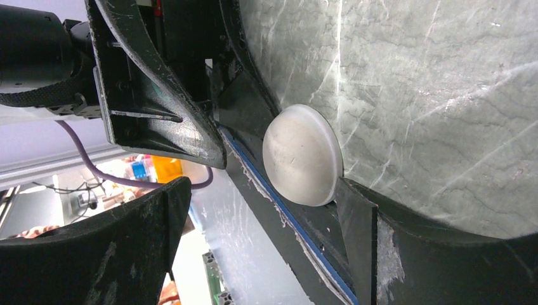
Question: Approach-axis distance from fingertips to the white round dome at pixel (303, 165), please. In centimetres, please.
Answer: 1.3 cm

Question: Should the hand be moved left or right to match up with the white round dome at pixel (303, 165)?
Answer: right

